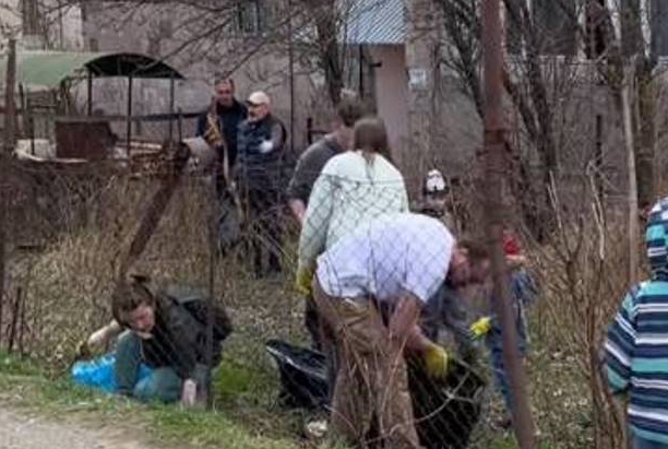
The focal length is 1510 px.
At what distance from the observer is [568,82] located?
1047 cm

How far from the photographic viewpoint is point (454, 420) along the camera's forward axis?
6260mm

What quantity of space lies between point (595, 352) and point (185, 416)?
1686 mm

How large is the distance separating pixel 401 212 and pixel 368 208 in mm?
149

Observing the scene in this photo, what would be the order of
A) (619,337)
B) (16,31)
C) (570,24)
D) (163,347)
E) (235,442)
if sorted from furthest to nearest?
1. (16,31)
2. (570,24)
3. (163,347)
4. (235,442)
5. (619,337)

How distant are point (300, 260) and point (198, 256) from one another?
223 centimetres

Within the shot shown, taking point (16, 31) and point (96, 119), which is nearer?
point (96, 119)

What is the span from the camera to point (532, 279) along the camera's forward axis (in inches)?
270

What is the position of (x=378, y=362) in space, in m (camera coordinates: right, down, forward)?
(0.18, 0.55, 6.05)

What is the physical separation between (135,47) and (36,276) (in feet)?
58.8

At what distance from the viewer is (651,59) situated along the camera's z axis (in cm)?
1073

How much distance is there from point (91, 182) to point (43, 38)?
46.8ft

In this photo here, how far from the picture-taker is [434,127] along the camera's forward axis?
1265cm

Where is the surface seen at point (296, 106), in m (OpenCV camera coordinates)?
(-0.55, -1.72, 22.05)

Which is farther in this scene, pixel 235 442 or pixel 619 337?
pixel 235 442

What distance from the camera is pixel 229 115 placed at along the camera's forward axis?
12751mm

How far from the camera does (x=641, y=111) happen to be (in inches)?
362

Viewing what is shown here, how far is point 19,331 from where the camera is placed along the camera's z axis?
7.67 m

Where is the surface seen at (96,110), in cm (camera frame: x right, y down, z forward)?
(-370, -177, 2335)

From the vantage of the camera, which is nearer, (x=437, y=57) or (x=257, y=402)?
(x=257, y=402)

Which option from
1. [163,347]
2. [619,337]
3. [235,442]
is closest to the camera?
[619,337]

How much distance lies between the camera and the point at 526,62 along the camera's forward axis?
10.4 meters

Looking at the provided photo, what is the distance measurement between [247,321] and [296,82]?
14.1 meters
